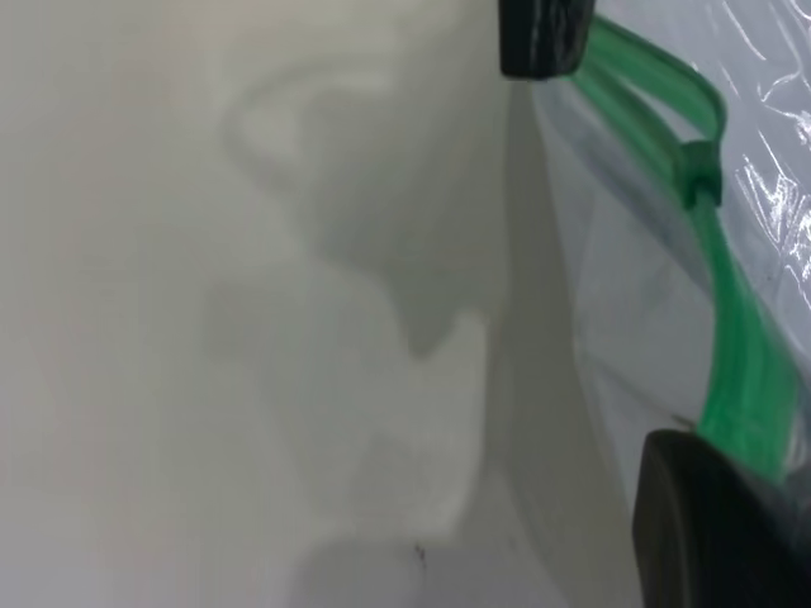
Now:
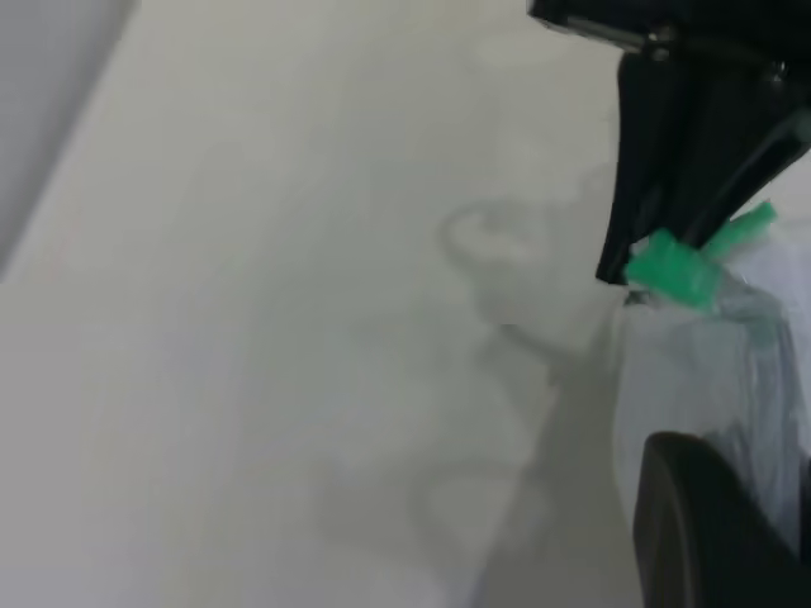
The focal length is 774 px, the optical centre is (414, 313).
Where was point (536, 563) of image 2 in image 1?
[354, 430]
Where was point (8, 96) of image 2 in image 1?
out of view
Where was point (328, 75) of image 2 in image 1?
out of view
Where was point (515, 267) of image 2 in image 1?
[271, 73]
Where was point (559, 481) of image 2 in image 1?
[366, 332]
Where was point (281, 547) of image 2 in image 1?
[63, 490]
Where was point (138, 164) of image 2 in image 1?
out of view
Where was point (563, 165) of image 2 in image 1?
out of view
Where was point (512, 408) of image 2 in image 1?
[300, 258]
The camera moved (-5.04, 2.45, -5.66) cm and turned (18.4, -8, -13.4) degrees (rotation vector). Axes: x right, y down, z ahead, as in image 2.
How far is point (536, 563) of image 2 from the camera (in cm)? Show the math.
Match in image 1: (354, 430)
Lens distortion: small
Corrected for the turn = (354, 430) rotated by (-18.4, 8, 13.4) degrees = (402, 698)
Shift in y = 698 - 563 = 135 px
Pixels from centre = 698 - 313 = 385 px
Depth = (focal length * move down - pixels from centre * move ahead) / shift = (774 * 2.45 - 385 * (-5.66)) / 135 = (1896.3 - (-2179.1)) / 135 = 4075.4 / 135 = 30.2 cm
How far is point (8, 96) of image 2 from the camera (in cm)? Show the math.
Match in image 1: out of view, so can't triangulate
Depth: about 43.0 cm
